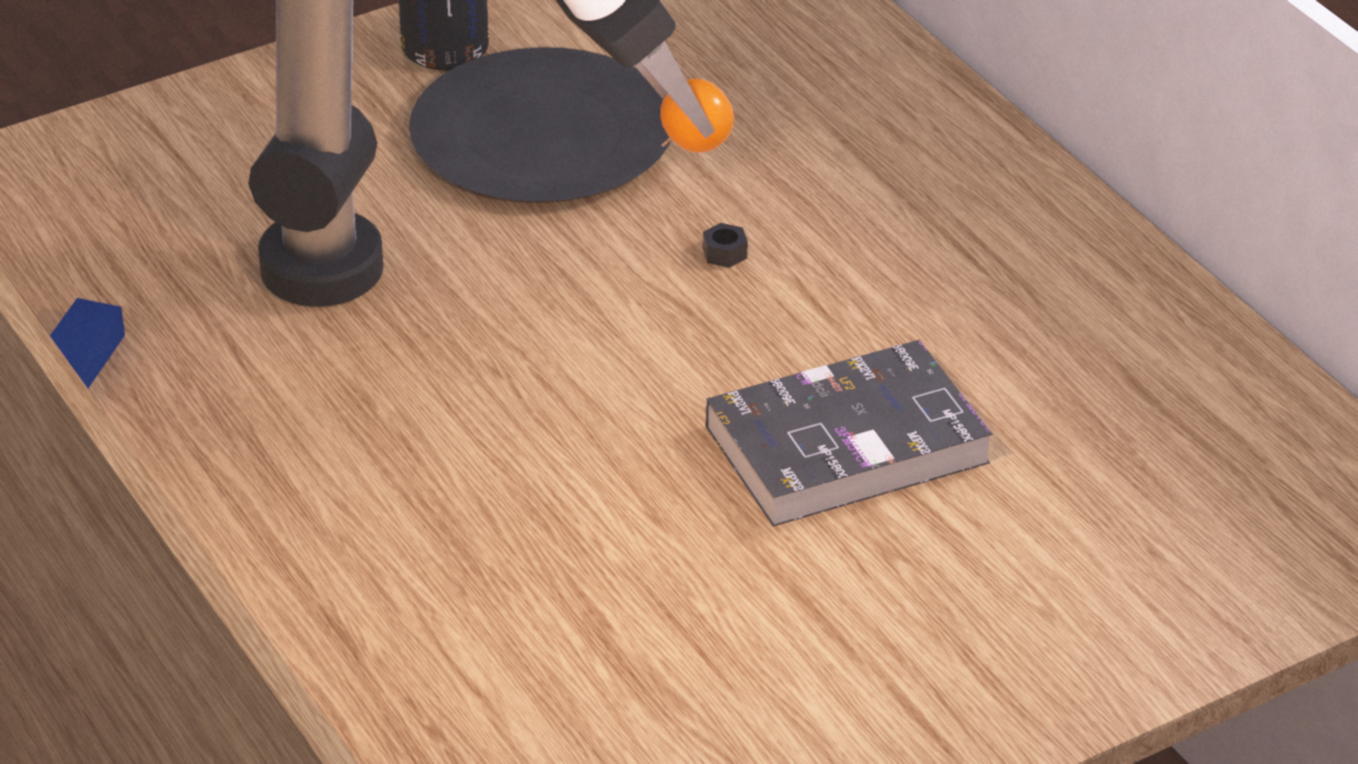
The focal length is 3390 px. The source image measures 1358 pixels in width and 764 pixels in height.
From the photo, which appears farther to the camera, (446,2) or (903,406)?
(446,2)

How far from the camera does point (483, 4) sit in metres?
3.387

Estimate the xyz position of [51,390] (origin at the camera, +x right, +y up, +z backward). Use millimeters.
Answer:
(-467, -6, -2526)

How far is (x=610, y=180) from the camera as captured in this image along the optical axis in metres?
3.242

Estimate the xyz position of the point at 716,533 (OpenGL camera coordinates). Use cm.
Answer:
(3.2, -12.9, -287.8)

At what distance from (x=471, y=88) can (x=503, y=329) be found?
1.215ft

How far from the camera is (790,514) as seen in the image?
9.470 ft

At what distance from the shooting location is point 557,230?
3.205 meters

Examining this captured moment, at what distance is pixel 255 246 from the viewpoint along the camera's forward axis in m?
3.184

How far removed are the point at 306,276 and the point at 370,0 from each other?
1569 millimetres

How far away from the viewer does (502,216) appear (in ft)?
10.569

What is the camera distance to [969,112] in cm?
335.4

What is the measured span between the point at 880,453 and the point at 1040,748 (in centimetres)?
33.8

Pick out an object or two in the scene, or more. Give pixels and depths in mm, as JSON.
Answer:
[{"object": "plate", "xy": [539, 124], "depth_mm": 3330}]

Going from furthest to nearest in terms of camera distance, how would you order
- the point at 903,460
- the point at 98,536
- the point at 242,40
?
the point at 242,40 > the point at 903,460 > the point at 98,536

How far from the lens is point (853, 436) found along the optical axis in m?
2.924

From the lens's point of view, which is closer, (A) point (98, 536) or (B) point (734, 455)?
(A) point (98, 536)

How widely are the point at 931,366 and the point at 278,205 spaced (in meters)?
0.604
